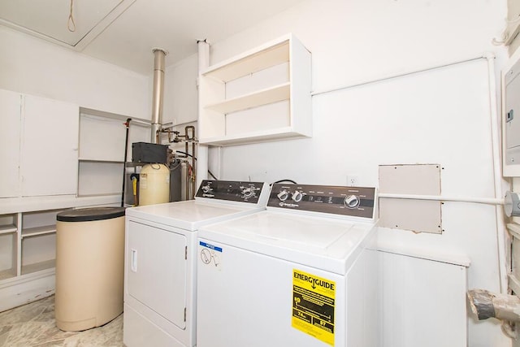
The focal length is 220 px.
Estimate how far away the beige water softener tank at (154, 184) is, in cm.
208.0
